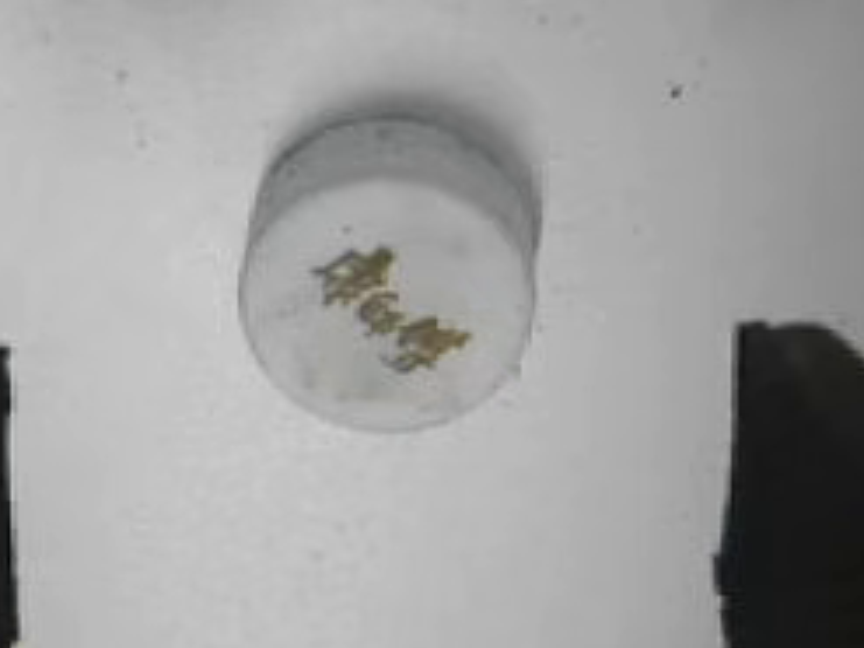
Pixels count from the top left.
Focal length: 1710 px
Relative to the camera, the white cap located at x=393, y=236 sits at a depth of 16.6 centimeters.
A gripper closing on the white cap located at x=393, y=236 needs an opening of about 2.8 centimeters.
